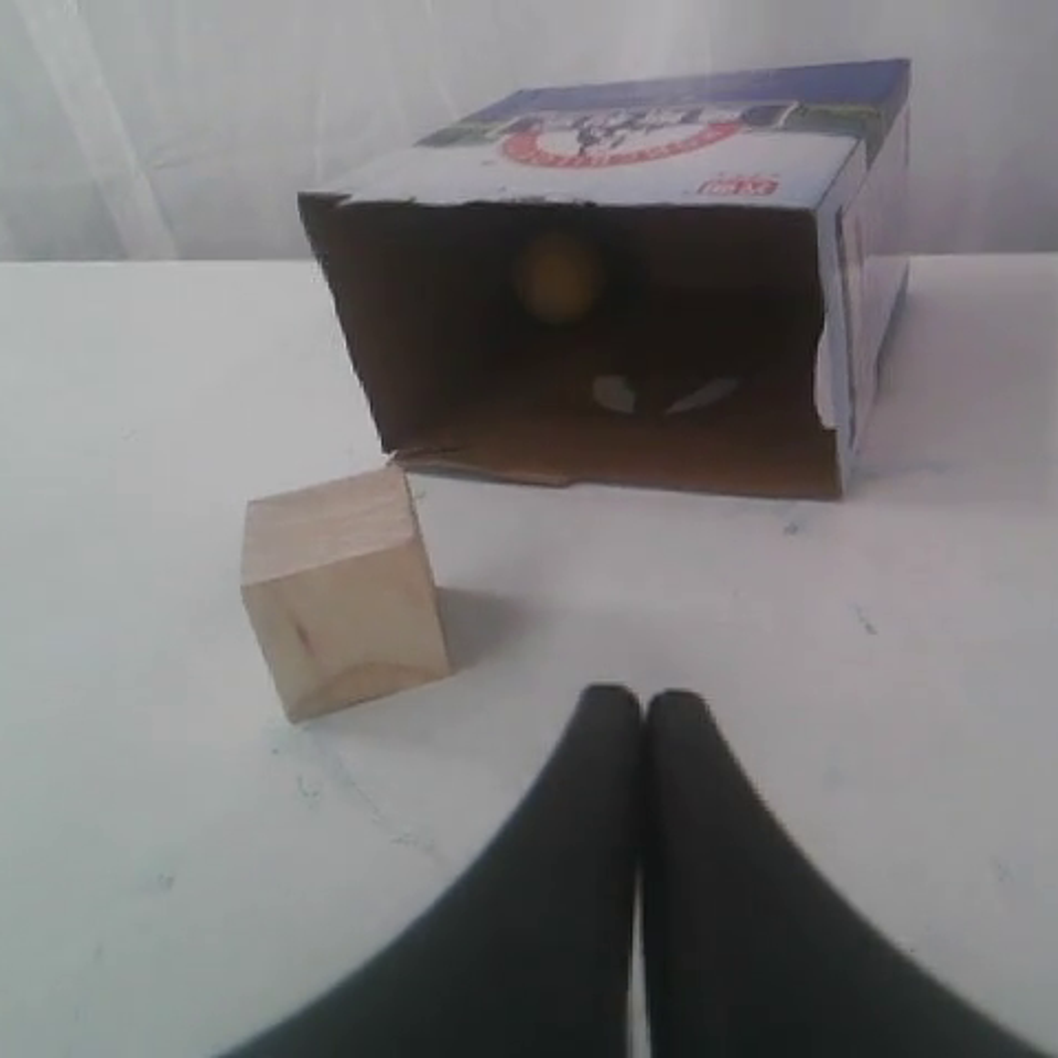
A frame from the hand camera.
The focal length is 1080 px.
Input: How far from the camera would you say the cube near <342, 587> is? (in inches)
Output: 15.0 inches
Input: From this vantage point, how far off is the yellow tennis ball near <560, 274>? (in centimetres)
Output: 63.7 centimetres
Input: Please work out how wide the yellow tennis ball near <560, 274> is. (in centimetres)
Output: 5.1 centimetres
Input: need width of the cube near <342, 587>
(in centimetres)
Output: 6.3 centimetres
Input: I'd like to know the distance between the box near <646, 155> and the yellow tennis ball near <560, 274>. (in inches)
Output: 6.2 inches
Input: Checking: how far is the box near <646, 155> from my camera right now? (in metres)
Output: 0.489 metres
